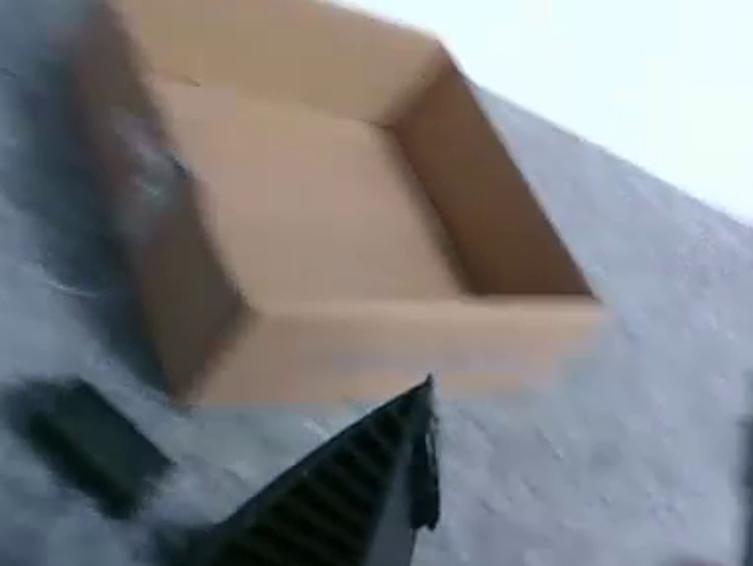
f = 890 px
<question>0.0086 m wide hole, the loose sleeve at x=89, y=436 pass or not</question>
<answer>No</answer>
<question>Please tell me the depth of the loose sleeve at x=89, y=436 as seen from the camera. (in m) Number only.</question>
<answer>0.215</answer>
